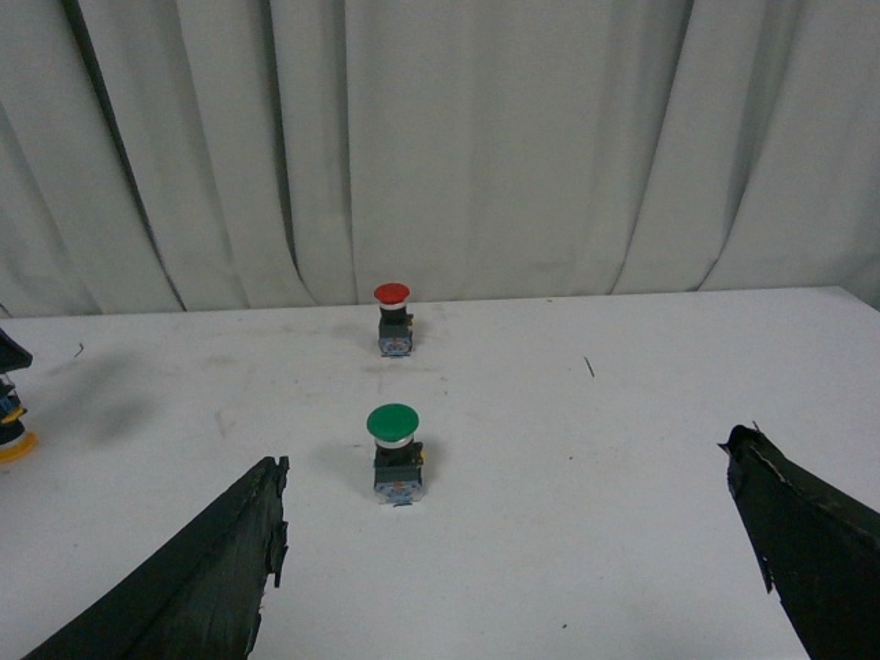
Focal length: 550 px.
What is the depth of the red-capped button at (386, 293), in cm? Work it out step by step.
Real size ≈ 3.7 cm
Edges: (374, 293), (409, 293)
Apparent size = 409 − 374 = 35 px
Distance = focal length × real size ÷ apparent size = 550 × 3.7 ÷ 35 = 58.1 cm
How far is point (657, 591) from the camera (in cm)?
36.1
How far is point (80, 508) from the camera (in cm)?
43.8
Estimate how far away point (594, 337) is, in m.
0.637
